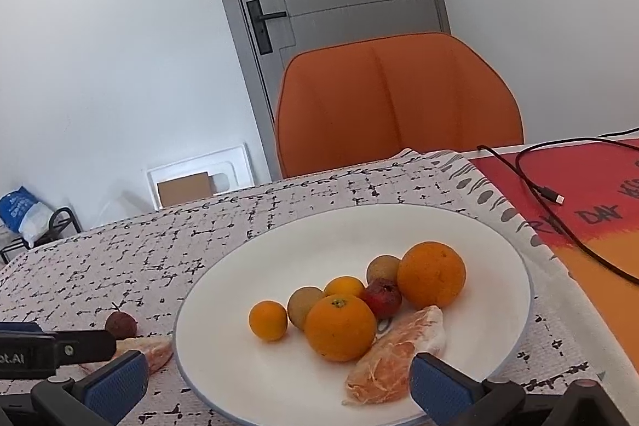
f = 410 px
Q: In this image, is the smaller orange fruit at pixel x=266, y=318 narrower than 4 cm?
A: Yes.
